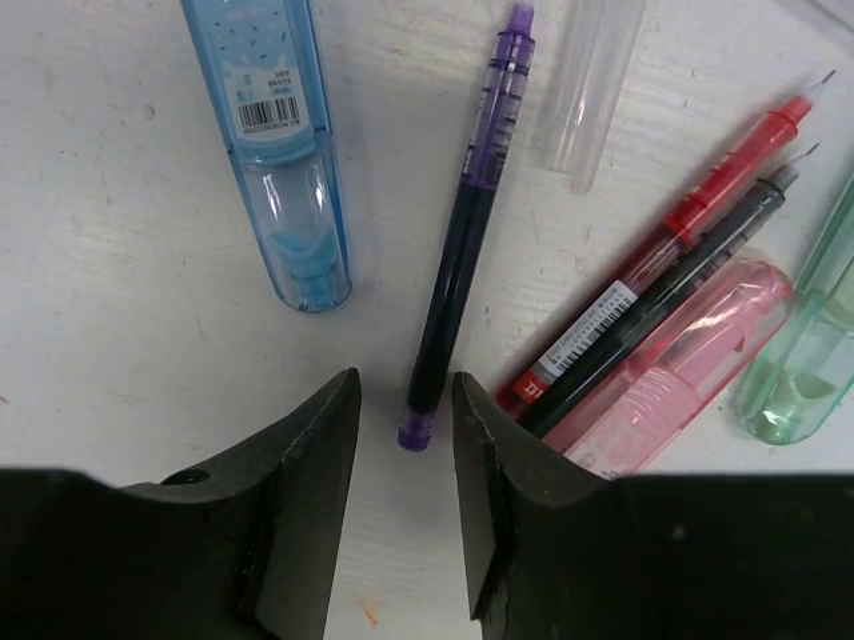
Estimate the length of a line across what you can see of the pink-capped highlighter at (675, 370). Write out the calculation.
Actual size ≈ 2.4 cm
Endpoints: (647, 340), (707, 403)
Size in the image = √((707 - 647)² + (403 - 340)²) = 87 px
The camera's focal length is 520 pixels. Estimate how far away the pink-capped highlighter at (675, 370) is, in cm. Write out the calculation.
Depth = focal length × actual size / size in the image = 520 × 2.4 / 87 = 14.3 cm
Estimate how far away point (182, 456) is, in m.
0.161
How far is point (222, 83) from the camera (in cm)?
11.3
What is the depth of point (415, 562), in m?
0.175
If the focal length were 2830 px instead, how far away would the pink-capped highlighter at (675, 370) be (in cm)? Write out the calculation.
Depth = focal length × actual size / size in the image = 2830 × 2.4 / 87 = 78.1 cm
